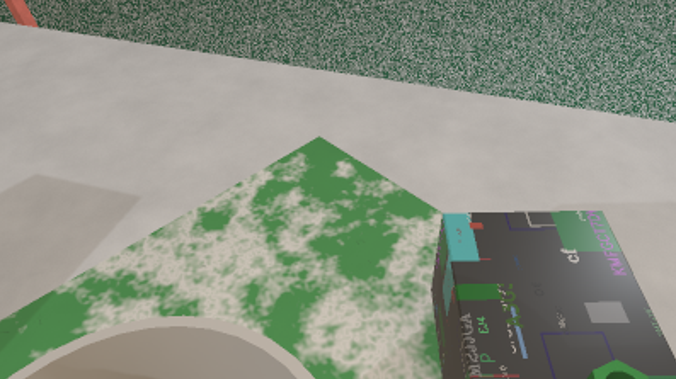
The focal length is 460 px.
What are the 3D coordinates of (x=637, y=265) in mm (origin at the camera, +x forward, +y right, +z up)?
(244, 165, -42)

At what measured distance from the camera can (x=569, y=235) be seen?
7.33 inches

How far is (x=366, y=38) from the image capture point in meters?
2.419

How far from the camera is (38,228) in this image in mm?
295

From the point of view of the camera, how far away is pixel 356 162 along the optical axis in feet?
1.064

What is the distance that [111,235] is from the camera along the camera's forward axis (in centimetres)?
28.7

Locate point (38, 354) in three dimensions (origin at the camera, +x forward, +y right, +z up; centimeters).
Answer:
(22.8, -14.7, -8.2)

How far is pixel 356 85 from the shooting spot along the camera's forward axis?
40.0cm

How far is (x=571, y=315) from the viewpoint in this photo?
0.158 metres

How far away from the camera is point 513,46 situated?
7.450 feet

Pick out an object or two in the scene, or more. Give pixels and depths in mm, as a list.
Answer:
- box (537,366): 145 mm
